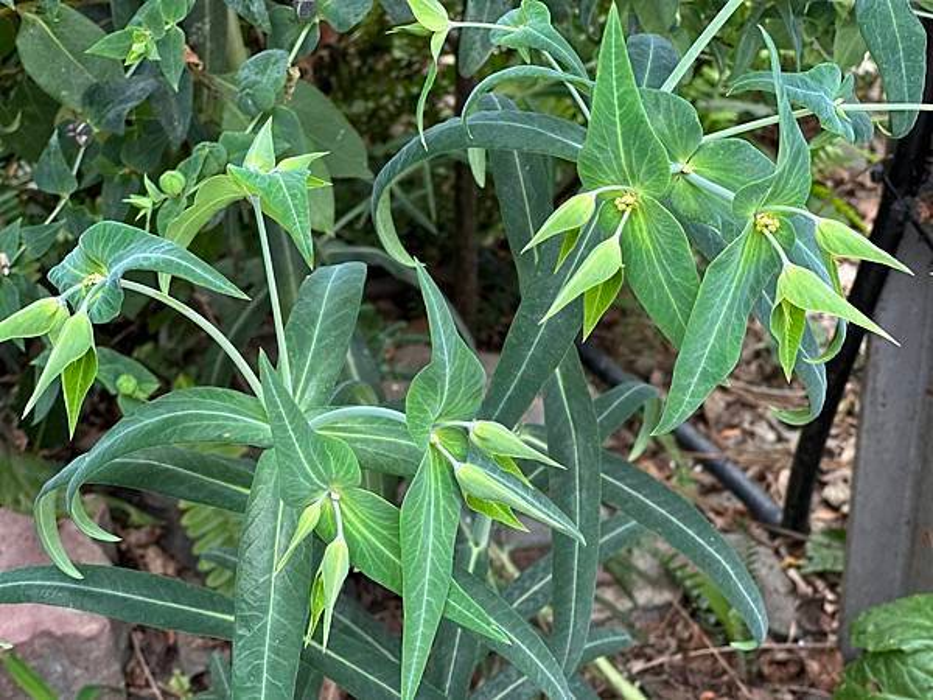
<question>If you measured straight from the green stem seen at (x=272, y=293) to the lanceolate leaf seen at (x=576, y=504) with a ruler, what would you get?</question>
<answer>Estimated: 16.4 cm.</answer>
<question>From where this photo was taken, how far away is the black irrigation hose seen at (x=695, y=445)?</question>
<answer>119.4 cm, roughly.</answer>
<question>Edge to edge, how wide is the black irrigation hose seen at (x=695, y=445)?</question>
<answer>It measures about 1.3 cm.</answer>
